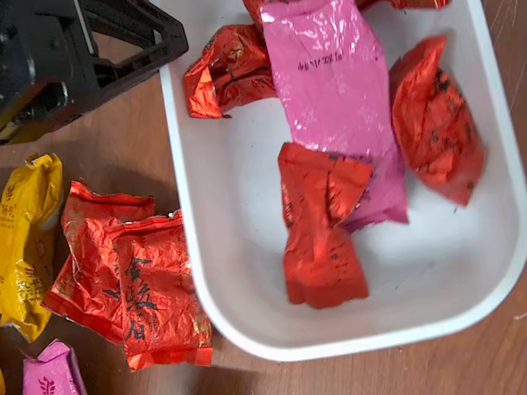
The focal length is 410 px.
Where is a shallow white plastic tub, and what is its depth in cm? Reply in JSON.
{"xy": [442, 267], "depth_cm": 24.5}
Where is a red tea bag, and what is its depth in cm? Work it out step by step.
Pixel: (438, 137)
Edge pixels: (408, 52), (461, 205)
Size in pixels = sqrt((461 - 408)^2 + (205 - 52)^2) = 162 px
Actual size ≈ 8.7 cm
Distance from the camera = focal length * actual size / size in pixels = 410 * 8.7 / 162 = 22.0 cm
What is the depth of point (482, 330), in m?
0.24
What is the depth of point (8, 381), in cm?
30.4
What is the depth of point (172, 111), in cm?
22.4
